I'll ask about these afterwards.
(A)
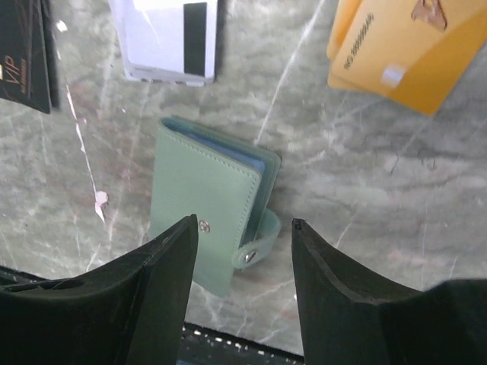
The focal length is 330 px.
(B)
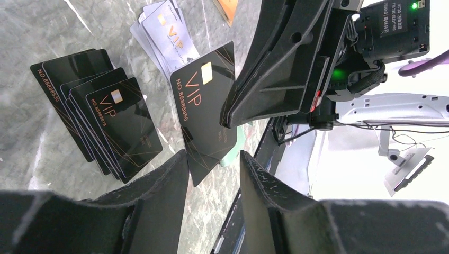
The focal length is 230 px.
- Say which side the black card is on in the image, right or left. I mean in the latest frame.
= left
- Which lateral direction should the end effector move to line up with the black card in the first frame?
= left
